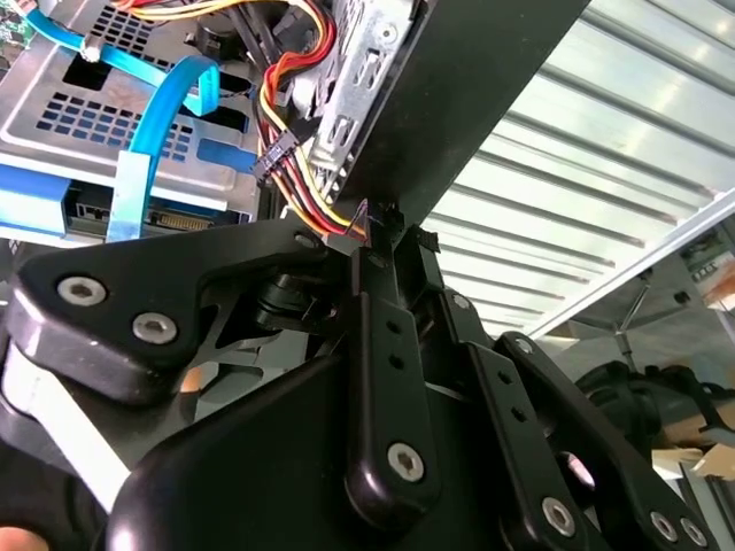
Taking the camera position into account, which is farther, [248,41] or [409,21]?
[248,41]

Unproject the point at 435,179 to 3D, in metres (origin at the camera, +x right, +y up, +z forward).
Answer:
(0.024, 0.031, 0.153)

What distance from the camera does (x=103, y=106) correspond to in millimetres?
201

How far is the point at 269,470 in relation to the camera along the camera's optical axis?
2.41 inches

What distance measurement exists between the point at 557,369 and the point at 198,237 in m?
0.093

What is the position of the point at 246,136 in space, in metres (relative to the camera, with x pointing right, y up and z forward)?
(-0.060, 0.069, 0.229)

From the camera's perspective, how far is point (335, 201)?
15.5 cm

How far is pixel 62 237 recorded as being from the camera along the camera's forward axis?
192mm

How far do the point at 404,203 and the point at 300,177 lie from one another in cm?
3.8

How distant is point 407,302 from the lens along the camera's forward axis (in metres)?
0.132

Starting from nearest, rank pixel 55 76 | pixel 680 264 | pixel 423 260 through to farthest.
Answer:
pixel 423 260
pixel 55 76
pixel 680 264

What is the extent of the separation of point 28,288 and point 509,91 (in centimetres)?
12.0

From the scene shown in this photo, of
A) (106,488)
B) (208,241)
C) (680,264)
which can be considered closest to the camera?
(106,488)

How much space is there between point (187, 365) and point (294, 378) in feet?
0.058

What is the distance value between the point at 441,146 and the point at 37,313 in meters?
0.114

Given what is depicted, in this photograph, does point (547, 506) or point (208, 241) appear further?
point (208, 241)

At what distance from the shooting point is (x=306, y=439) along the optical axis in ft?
0.224

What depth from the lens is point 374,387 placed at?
2.93 inches

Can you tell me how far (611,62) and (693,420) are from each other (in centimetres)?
211.0

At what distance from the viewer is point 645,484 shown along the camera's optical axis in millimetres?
87

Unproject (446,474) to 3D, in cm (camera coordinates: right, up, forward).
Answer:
(1.3, -3.3, 7.4)

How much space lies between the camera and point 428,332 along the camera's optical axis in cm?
11.9

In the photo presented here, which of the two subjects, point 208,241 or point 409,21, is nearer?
point 208,241
